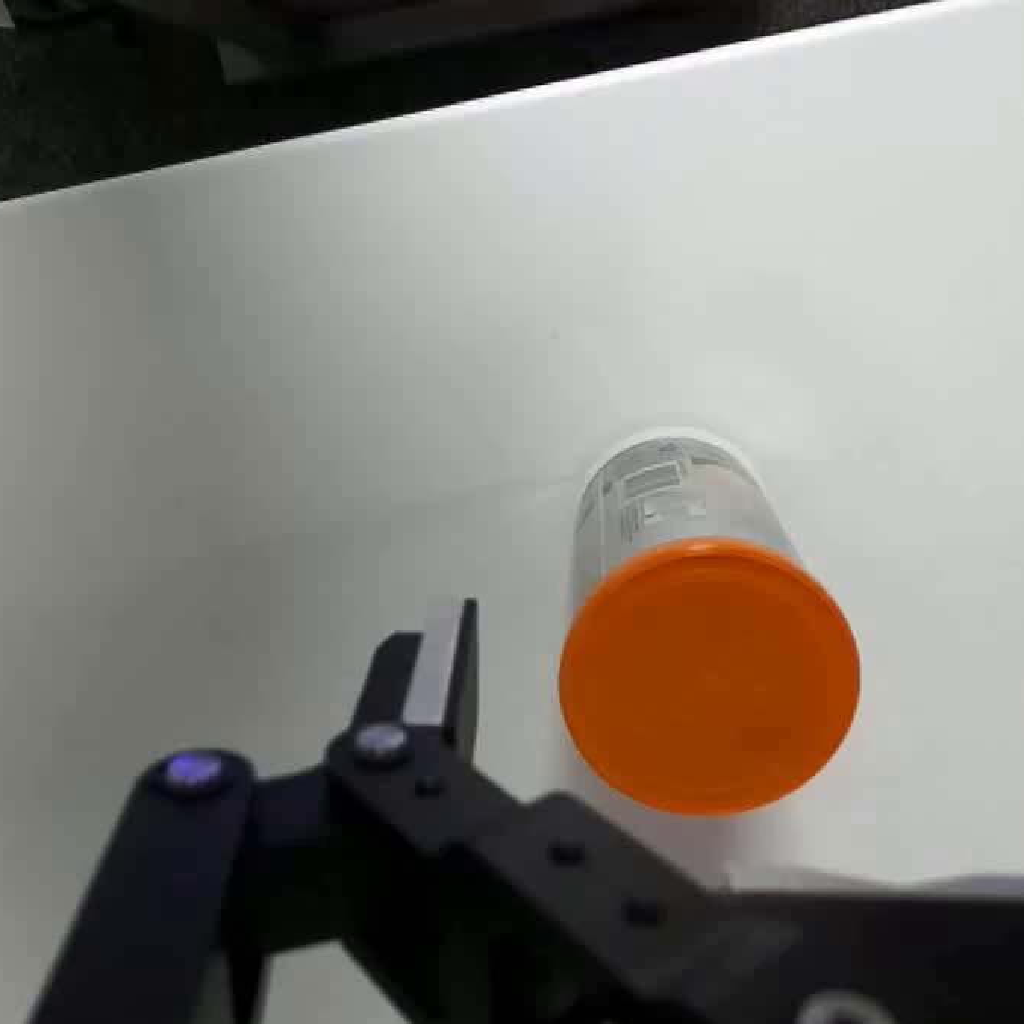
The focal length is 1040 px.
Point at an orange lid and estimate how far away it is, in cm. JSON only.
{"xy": [708, 683], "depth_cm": 26.9}
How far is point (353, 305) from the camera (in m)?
0.371
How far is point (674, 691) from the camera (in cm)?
27.1
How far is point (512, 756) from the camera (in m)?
0.427
